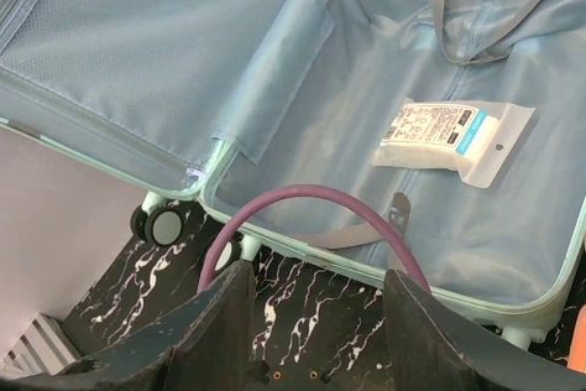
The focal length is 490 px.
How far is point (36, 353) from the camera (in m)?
0.749
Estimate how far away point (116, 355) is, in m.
0.082
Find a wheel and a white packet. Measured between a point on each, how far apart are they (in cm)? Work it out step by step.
Wheel: at (163, 227), depth ≈ 64.4 cm
White packet: at (469, 137), depth ≈ 51.8 cm
Offset in the image plane ≈ 38.0 cm
Depth offset = 64.4 - 51.8 = 12.6 cm
Distance = sqrt(offset in the image plane^2 + depth offset^2) = sqrt(38.0^2 + 12.6^2) = 40.0 cm
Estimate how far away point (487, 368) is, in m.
0.074
